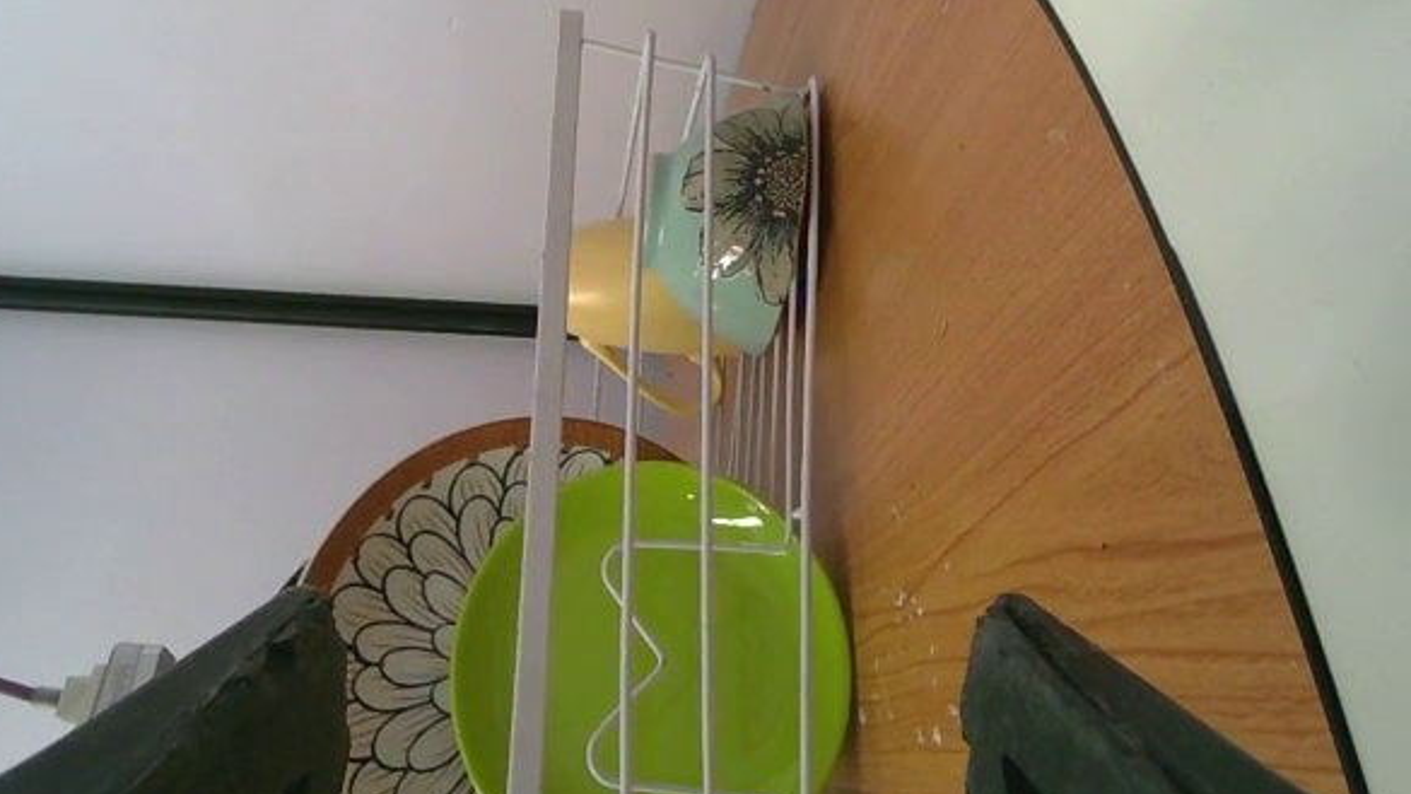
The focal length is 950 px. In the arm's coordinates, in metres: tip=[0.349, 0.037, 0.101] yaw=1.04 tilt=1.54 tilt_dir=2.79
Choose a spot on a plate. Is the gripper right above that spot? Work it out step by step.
Plate: at (753, 590)
Where the gripper would land: (1362, 681)
Offset right in the image ≈ -0.205 m
Offset up in the image ≈ 0.151 m
Image right, in the arm's axes = (cos(yaw), sin(yaw)) = (cos(1.04), sin(1.04)) = (0.506, 0.862)
Image up, in the arm's axes = (-sin(yaw), cos(yaw)) = (-0.862, 0.506)
Move = offset right · image right + offset up · image up = -0.205 · (0.506, 0.862) + 0.151 · (-0.862, 0.506) = (-0.234, -0.100) m
New position = tip + move = (0.349, 0.037) + (-0.234, -0.100) = (0.115, -0.063) m
Length of the move = √((-0.234)² + (-0.100)²) = 0.254 m
Lined up (within 0.02 m)? 0.254 ≥ 0.02, so no
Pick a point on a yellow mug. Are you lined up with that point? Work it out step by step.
Yellow mug: at (604, 244)
Where the gripper would land: (1362, 681)
Offset right in the image ≈ -0.210 m
Offset up in the image ≈ 0.368 m
Image right, in the arm's axes = (cos(yaw), sin(yaw)) = (cos(1.04), sin(1.04)) = (0.506, 0.862)
Image up, in the arm's axes = (-sin(yaw), cos(yaw)) = (-0.862, 0.506)
Move = offset right · image right + offset up · image up = -0.210 · (0.506, 0.862) + 0.368 · (-0.862, 0.506) = (-0.423, 0.005) m
New position = tip + move = (0.349, 0.037) + (-0.423, 0.005) = (-0.074, 0.042) m
Length of the move = √((-0.423)² + 0.005²) = 0.423 m
Lined up (within 0.02 m)? 0.423 ≥ 0.02, so no
